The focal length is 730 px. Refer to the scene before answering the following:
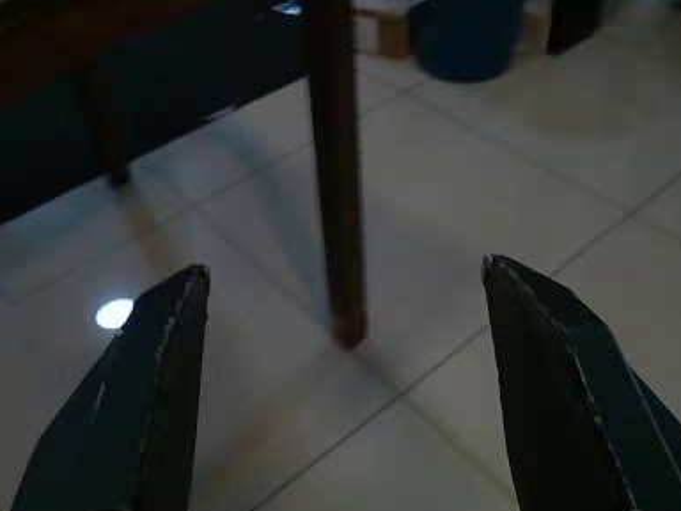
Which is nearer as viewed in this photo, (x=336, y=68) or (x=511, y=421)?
(x=511, y=421)

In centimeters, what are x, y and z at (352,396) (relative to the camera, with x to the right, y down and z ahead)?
(1.3, 19.3, 103.1)

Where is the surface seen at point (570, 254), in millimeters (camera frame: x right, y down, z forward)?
(367, -4, 1210)

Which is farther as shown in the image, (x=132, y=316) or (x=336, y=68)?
(x=336, y=68)

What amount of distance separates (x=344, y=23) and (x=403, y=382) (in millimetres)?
525

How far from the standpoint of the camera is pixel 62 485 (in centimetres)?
6.9

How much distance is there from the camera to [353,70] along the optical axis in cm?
77.9

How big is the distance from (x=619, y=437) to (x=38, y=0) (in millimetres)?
485

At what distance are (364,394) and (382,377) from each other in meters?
0.038

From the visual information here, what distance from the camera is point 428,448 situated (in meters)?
0.974

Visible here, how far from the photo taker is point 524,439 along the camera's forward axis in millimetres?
98

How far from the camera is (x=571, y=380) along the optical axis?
82 mm

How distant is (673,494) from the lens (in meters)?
0.072

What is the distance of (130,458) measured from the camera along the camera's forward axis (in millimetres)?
72

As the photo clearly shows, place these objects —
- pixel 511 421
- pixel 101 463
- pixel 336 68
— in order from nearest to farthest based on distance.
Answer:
pixel 101 463 < pixel 511 421 < pixel 336 68

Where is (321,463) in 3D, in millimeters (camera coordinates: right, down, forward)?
(-27, 265, 960)

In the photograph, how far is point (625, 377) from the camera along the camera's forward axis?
0.079 m

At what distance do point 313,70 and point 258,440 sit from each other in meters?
0.501

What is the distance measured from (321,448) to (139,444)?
932 millimetres

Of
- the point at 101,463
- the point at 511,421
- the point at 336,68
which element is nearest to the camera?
the point at 101,463

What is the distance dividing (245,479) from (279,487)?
0.045 metres

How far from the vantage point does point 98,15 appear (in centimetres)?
50.7
